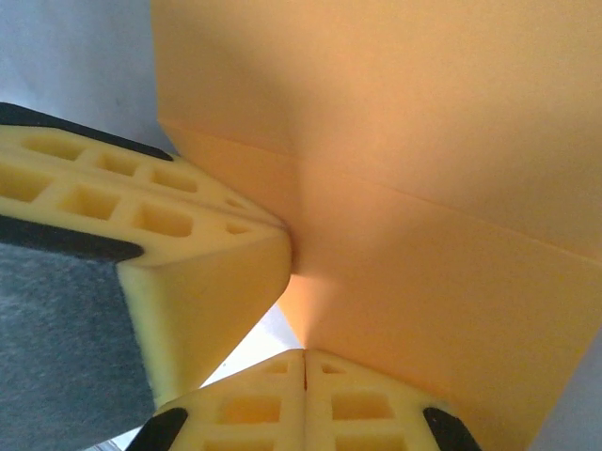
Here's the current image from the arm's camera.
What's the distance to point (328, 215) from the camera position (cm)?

around 7.8 centimeters

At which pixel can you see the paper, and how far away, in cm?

(404, 141), 6.4 centimeters

